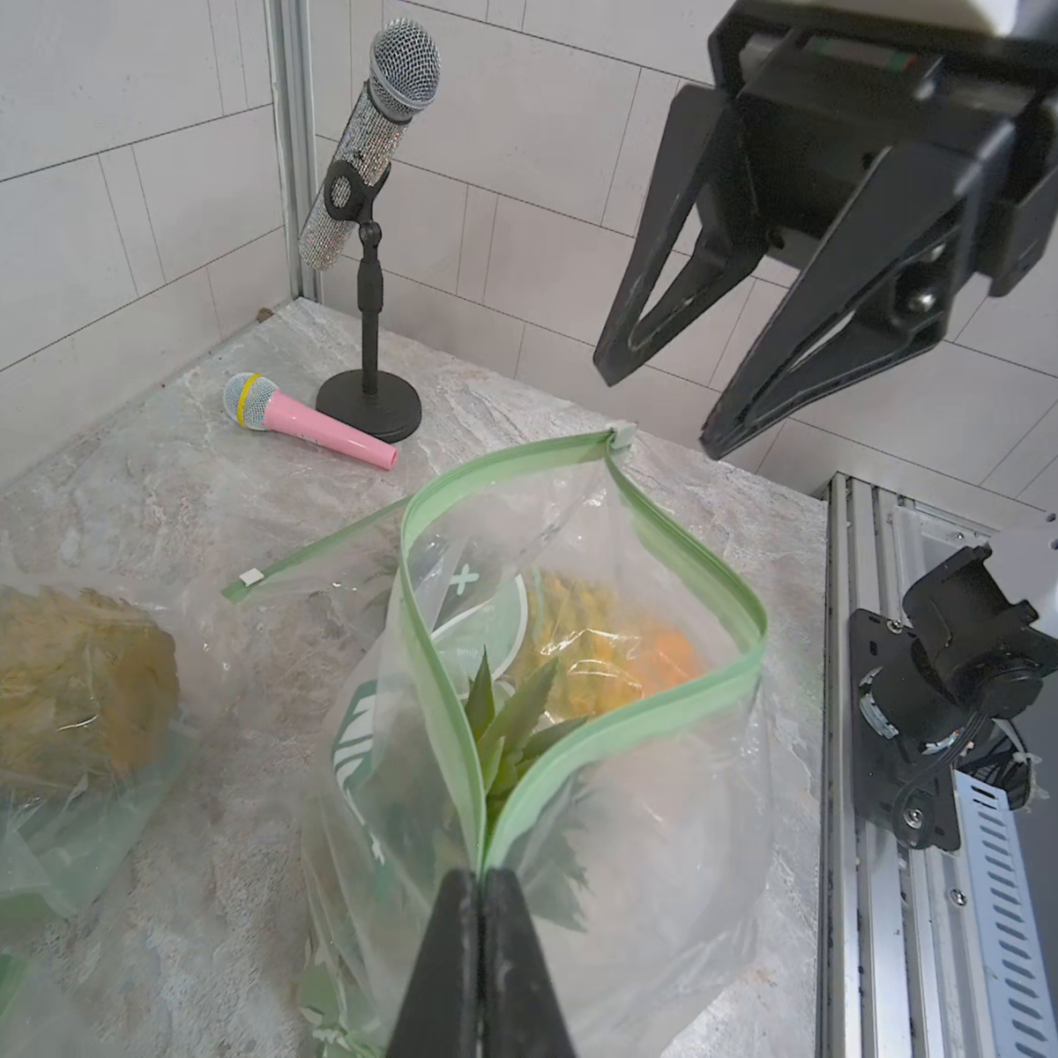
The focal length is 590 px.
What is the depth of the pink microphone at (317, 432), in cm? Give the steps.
True size ≈ 16.8 cm
Edges: (226, 387), (388, 468)
Apparent size = √((388 − 226)² + (468 − 387)²) = 181 px
Distance = focal length × true size / apparent size = 590 × 16.8 / 181 = 54.8 cm
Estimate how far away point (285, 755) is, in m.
0.393
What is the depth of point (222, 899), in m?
0.335
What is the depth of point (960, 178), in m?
0.148
